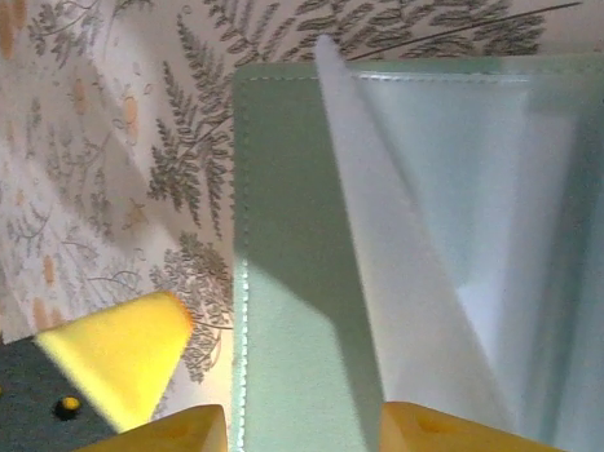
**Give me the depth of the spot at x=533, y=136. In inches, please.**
3.3 inches from the camera.

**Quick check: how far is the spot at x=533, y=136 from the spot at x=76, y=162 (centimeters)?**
I get 23.8 centimeters.

